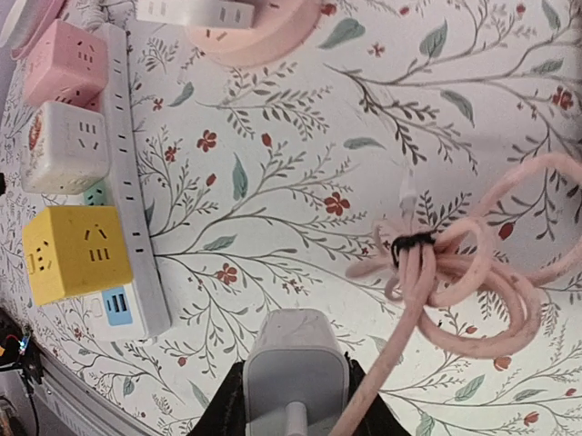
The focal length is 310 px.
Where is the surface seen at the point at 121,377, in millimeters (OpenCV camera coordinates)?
(-174, 164, 253)

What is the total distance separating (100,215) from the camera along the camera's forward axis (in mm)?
190

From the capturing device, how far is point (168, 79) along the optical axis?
23.2 cm

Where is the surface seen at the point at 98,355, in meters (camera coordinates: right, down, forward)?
(-0.209, 0.150, 0.266)

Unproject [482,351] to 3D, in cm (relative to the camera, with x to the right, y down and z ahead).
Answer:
(6.4, 4.6, 8.5)

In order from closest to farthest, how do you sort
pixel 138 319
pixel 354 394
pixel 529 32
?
pixel 354 394 < pixel 529 32 < pixel 138 319

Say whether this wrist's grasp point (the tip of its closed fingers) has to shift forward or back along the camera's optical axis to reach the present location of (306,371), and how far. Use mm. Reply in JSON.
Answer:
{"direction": "back", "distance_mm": 20}

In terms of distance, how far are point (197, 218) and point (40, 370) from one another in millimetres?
410

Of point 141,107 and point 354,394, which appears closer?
point 354,394

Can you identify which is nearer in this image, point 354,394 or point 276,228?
point 354,394

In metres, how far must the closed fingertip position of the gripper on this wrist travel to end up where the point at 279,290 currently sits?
0.101

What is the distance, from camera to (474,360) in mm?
150

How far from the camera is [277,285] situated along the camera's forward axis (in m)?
0.194

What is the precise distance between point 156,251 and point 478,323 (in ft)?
0.766

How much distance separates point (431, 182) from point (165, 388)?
0.265 meters

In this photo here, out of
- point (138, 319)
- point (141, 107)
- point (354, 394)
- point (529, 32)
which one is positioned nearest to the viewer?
point (354, 394)

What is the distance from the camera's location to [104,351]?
0.262 metres

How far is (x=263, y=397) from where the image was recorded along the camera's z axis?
2.91 inches

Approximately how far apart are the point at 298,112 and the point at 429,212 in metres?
0.101

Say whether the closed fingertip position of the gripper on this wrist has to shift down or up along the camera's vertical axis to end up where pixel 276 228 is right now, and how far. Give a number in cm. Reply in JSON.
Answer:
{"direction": "up", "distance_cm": 4.5}

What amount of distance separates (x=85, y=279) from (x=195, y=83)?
0.165 meters

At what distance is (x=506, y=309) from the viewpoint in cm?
14.5

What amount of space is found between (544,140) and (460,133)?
0.055 meters

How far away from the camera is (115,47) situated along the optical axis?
23.6 cm

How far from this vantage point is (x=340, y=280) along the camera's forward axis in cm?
18.0

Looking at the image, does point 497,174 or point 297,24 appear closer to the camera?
point 497,174

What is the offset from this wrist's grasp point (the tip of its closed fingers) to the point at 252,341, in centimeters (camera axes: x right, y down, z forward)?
(-2.9, 3.3, 10.7)
